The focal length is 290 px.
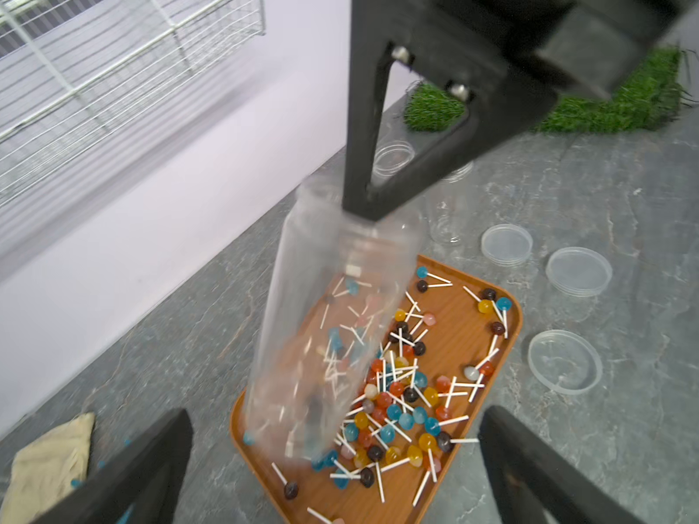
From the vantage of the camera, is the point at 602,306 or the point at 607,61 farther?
the point at 602,306

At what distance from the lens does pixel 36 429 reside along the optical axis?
42.9 centimetres

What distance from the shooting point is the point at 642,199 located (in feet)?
1.246

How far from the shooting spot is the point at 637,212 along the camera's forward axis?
0.371m

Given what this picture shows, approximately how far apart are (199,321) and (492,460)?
0.468m

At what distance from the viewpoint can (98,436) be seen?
15.39 inches

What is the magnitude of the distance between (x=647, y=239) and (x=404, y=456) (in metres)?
0.345

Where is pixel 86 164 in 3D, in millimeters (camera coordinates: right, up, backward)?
(-386, 134, -402)

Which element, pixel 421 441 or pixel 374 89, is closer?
pixel 374 89

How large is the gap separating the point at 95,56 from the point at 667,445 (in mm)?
696

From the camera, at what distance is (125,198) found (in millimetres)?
451

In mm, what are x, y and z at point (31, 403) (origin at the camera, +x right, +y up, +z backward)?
(-539, -224, -462)

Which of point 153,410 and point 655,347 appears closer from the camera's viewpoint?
point 655,347

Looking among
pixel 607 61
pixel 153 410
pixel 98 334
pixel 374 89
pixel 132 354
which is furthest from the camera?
pixel 98 334

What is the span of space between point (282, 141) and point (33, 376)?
23.28 inches

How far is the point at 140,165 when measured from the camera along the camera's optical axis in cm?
44.5

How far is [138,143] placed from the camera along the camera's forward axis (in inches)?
16.99

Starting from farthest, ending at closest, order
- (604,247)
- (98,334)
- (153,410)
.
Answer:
(98,334) → (153,410) → (604,247)

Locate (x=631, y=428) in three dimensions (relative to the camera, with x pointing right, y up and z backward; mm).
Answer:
(231, -128, -262)

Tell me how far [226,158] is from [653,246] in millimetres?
604

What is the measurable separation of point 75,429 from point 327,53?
709 mm

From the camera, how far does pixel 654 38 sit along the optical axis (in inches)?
2.29

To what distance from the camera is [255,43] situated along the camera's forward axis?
1.552ft
